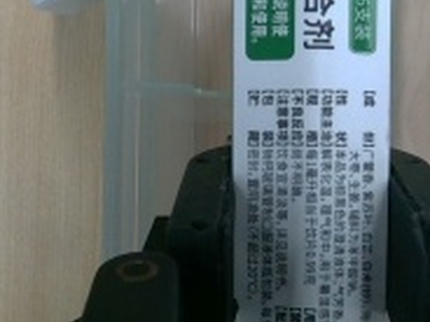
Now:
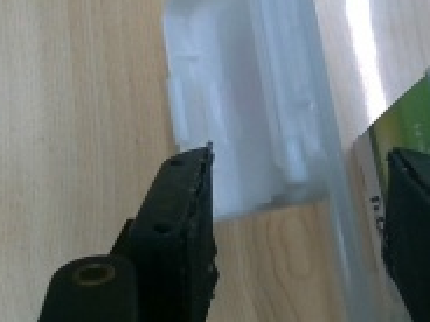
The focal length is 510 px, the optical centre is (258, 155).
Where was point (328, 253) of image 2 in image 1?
[200, 91]
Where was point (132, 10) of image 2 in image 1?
out of view
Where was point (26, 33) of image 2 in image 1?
out of view
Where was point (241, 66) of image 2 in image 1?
out of view
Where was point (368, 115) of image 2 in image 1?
out of view
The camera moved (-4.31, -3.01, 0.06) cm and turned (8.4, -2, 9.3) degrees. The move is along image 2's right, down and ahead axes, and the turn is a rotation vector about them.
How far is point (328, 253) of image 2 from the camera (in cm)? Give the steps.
In image 1: (200, 91)
Lens distortion: small
Without the rotation = (200, 91) rotated by (-8.4, 2, -9.3) degrees = (215, 175)
Shift in x = 215 - 328 = -113 px
Pixels from centre = 215 - 258 = -43 px
Depth = (focal length × move right - pixels from centre × move ahead) / shift = (510 × (-4.31) - (-43) × 0.06) / (-113) = (-2198.1 - (-2.58)) / (-113) = -2195.52 / (-113) = 19.4 cm
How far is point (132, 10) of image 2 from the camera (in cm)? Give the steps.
In image 1: out of view, so can't triangulate
Depth by eye ≈ 21.1 cm
